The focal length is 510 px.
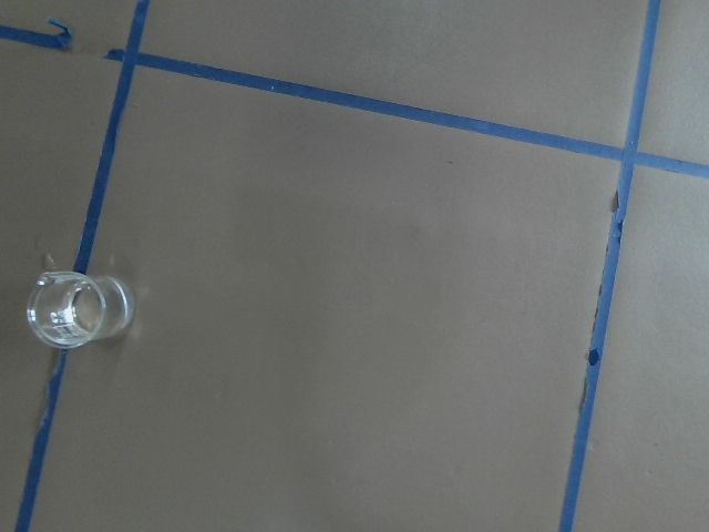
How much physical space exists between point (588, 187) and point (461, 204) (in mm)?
103

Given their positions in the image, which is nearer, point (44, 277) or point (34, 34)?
point (44, 277)

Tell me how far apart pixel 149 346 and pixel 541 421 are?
30.7 centimetres

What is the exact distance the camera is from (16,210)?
1.281 ft

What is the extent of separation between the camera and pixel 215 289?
0.393 m

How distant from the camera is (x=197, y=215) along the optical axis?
0.395 m

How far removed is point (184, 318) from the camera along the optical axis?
391mm

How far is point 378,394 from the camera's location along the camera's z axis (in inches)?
15.49

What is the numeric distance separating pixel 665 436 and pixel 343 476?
25.3 cm

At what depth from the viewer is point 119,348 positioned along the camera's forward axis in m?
0.389

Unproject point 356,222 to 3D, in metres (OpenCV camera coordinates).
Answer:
(0.000, -0.033, 0.399)

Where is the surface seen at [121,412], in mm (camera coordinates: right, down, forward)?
(-177, 112, 386)

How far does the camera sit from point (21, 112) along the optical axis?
39.4cm

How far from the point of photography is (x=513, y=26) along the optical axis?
1.347ft

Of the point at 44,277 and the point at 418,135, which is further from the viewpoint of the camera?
the point at 418,135

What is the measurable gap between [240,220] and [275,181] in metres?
0.040

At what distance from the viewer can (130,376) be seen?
0.388 meters

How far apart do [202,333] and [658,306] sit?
35.7 centimetres

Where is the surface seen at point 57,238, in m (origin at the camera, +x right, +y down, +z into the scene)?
(-0.228, -0.019, 0.391)

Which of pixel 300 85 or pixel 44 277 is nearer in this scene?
pixel 44 277

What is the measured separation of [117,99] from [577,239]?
37.6 cm
